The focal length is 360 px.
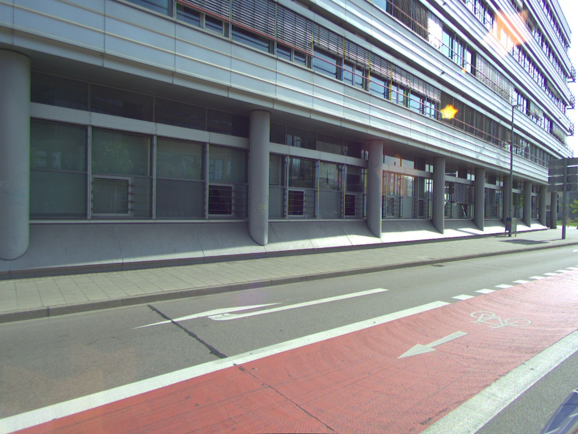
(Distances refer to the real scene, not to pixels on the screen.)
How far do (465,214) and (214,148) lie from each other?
57.9ft

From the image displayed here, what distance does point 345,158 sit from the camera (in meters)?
14.1

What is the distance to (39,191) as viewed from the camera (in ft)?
26.6

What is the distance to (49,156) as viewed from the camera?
836cm

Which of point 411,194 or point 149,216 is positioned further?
point 411,194

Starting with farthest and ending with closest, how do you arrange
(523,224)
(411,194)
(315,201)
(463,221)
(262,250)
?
(523,224) > (463,221) > (411,194) > (315,201) > (262,250)

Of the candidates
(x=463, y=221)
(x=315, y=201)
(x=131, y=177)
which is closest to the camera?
(x=131, y=177)

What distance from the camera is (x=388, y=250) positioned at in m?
13.4

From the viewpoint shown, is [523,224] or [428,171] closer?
[428,171]

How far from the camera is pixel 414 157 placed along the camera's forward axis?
59.9 feet

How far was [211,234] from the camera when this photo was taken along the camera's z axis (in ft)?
33.3

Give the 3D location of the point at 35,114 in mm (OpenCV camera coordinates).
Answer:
(-5482, -2123, 7848)

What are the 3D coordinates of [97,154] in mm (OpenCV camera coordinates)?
(-4738, -1498, 8990)

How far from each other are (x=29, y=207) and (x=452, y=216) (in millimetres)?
20619

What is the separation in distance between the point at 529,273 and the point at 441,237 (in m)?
9.01

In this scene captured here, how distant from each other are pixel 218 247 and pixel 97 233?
2.97 m

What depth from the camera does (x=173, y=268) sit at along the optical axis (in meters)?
8.52

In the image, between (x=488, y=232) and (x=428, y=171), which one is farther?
(x=488, y=232)

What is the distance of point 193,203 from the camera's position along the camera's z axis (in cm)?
1034

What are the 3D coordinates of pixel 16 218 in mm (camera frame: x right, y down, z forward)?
(-5372, 25, 7194)

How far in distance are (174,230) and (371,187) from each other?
331 inches

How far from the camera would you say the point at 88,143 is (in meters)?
8.50

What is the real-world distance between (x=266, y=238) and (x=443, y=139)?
11.3 m
